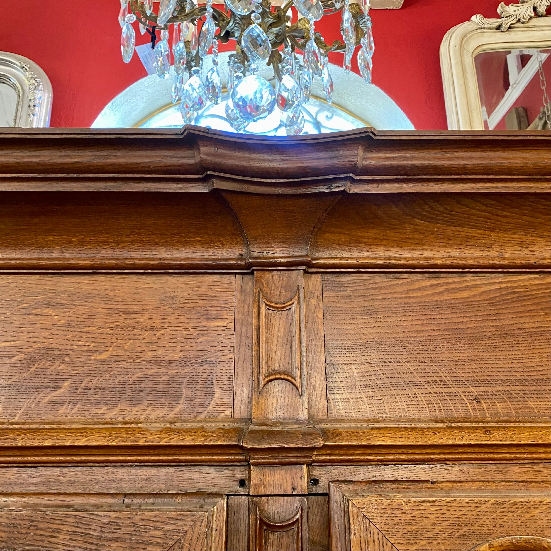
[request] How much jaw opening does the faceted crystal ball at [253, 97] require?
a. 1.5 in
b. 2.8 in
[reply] b.
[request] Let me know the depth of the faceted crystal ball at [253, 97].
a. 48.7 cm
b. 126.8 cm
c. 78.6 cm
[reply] b.
